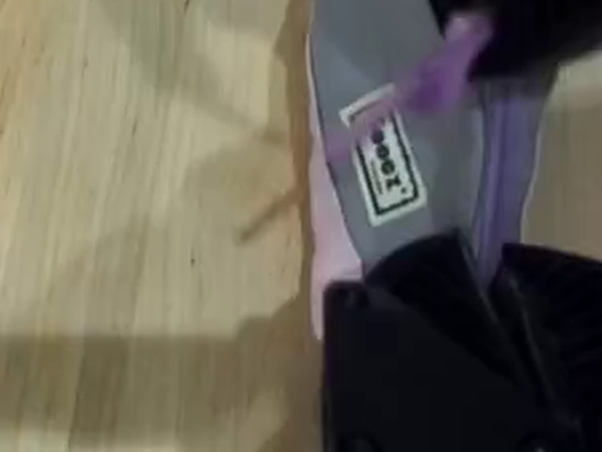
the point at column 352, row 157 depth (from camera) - 8.6 inches
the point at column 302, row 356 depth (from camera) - 10.4 inches
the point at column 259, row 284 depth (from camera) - 10.5 inches
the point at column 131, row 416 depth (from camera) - 9.8 inches
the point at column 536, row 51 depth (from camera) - 6.2 inches
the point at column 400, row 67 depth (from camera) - 8.3 inches
